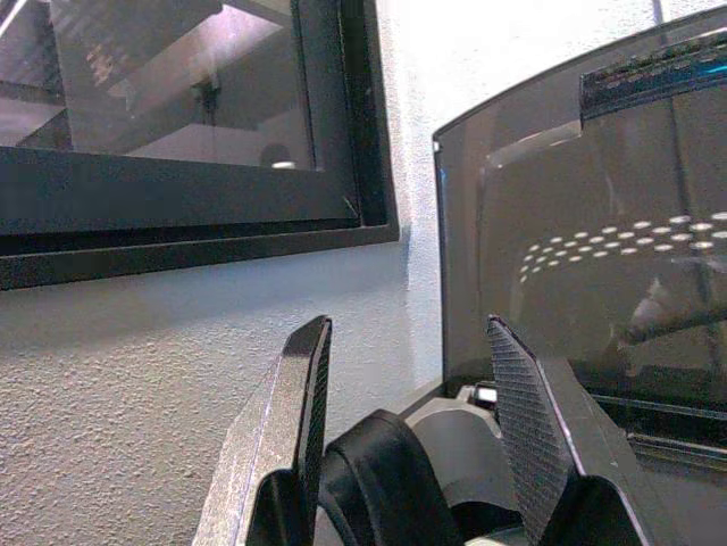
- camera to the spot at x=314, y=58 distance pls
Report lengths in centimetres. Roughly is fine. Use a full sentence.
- The depth of the spot at x=314, y=58 is 60 cm.
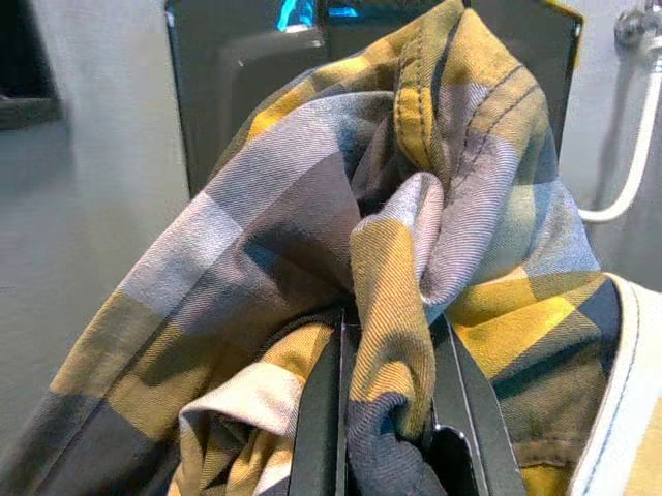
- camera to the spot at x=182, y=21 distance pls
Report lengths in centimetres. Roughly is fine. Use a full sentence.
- The depth of the spot at x=182, y=21 is 35 cm.
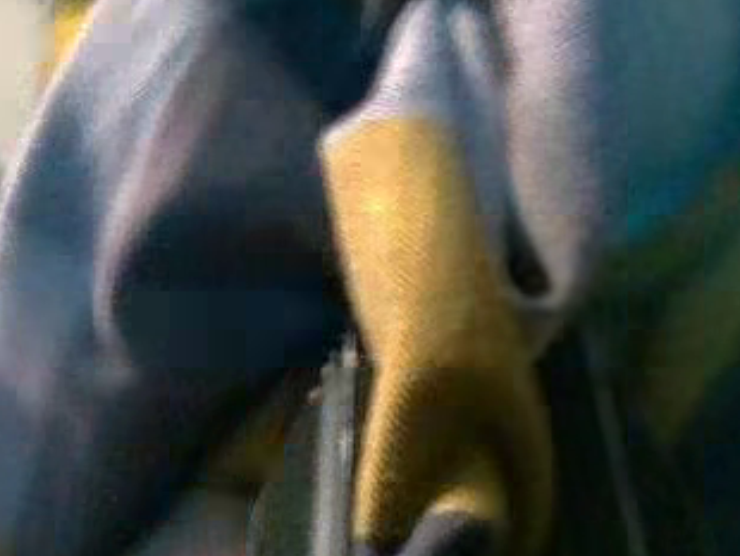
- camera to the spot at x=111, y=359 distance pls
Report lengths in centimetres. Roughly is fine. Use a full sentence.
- The depth of the spot at x=111, y=359 is 10 cm.
